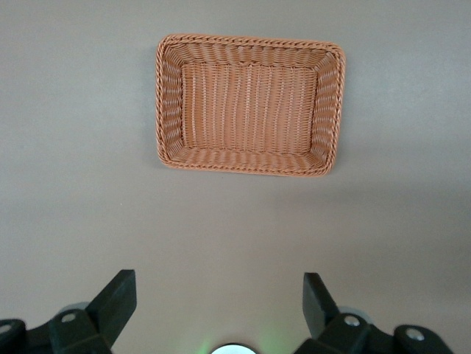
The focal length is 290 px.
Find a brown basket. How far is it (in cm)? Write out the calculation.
Location: (247, 105)
Edge pixels: (156, 99), (340, 110)
Size in the image = sqrt((340 - 156)^2 + (110 - 99)^2) = 184 px
Physical size ≈ 34.4 cm
Depth = focal length * physical size / size in the image = 290 * 34.4 / 184 = 54.2 cm
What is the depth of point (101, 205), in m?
0.643
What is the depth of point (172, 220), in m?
0.646
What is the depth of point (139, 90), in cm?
58.8
